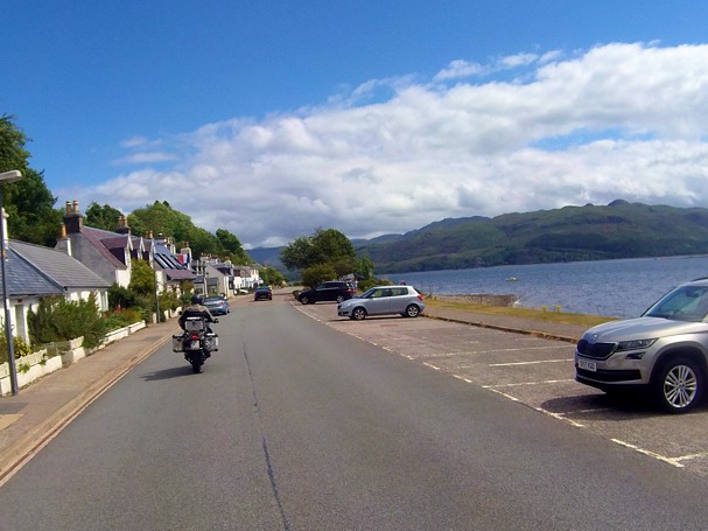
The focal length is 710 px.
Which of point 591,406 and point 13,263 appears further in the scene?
point 13,263

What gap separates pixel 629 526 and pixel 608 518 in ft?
0.69

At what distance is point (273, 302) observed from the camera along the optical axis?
233 ft

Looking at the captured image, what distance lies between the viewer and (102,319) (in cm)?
2496

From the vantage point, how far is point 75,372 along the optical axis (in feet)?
59.3

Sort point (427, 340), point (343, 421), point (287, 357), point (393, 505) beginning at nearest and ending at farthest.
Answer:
1. point (393, 505)
2. point (343, 421)
3. point (287, 357)
4. point (427, 340)

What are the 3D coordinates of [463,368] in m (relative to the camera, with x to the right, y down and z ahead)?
(2.31, 2.19, 15.41)

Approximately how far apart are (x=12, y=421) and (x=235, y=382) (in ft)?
15.4

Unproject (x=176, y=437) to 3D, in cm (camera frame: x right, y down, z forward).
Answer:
(-241, 233, 946)

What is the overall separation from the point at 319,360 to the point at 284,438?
30.0 ft

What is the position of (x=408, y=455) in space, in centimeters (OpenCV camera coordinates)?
(59, 208, 786)

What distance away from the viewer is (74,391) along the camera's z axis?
14.6 m

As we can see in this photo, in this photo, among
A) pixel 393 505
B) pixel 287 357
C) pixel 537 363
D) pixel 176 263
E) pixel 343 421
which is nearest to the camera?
pixel 393 505

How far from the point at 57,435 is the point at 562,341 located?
13893 mm

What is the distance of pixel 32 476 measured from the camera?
7934 mm

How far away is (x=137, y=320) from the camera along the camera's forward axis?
120 ft

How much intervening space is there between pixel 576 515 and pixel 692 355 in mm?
4932

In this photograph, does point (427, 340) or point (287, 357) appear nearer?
point (287, 357)

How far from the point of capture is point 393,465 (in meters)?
7.49

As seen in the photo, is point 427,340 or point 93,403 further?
point 427,340

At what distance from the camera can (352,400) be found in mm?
11663

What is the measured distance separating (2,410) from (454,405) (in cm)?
816

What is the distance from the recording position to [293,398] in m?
12.2
